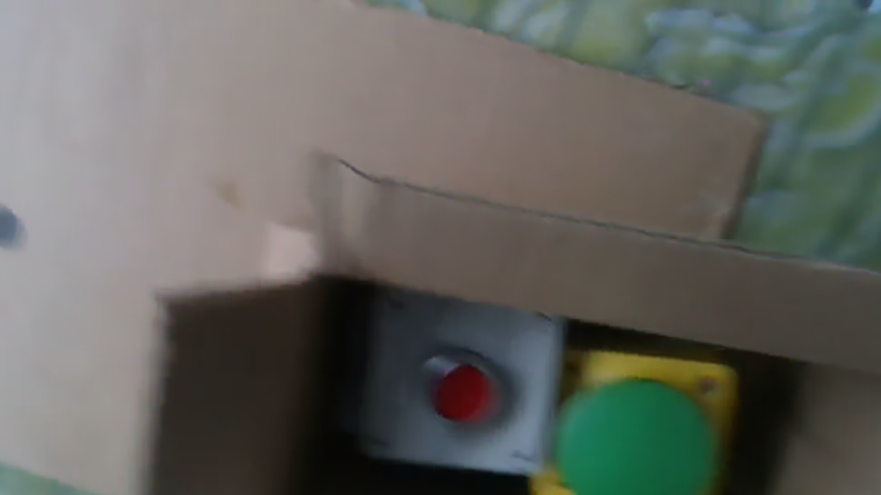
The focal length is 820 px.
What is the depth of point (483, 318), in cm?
30.4
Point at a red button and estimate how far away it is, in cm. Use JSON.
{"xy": [464, 392], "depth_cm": 30.1}
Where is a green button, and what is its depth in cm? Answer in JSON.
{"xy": [633, 437], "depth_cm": 30.9}
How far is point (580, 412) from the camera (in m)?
0.31
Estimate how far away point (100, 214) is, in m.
0.41
